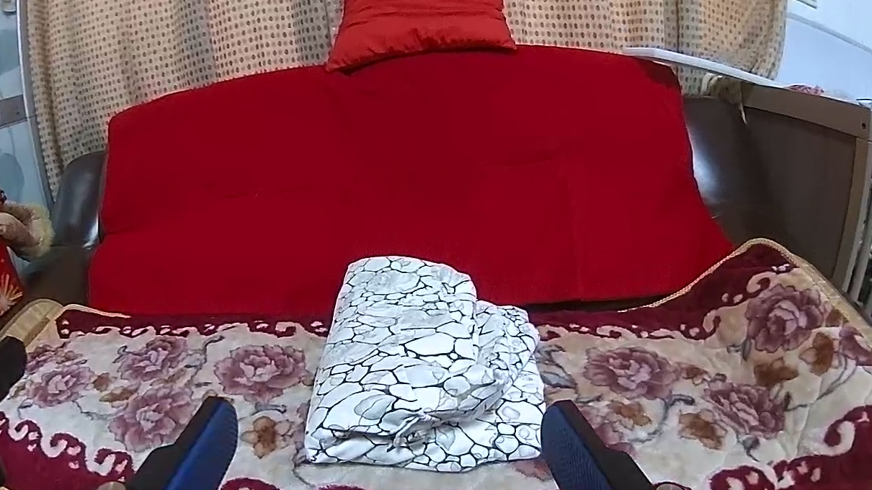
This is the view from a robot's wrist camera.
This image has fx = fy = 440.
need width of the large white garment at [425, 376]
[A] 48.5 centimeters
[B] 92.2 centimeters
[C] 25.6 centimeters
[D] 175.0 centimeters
[C]
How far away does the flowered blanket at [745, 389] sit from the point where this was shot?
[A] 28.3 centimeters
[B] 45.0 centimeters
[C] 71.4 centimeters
[B]
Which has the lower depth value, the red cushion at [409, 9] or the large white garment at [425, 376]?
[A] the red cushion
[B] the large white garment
[B]
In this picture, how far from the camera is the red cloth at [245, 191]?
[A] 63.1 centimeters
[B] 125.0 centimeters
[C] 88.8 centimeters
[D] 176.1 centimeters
[C]
